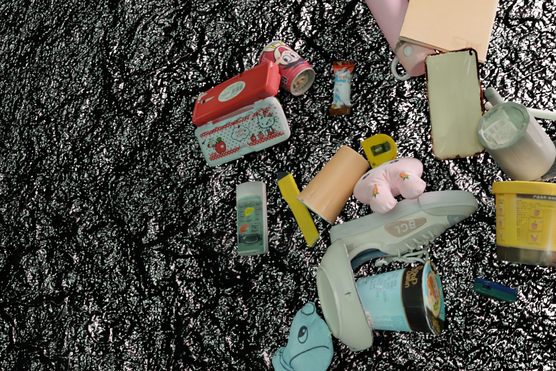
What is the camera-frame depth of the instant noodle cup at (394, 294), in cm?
74.4
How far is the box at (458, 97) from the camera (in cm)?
77.1
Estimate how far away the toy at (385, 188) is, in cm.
76.2
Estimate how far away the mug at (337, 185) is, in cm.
82.9
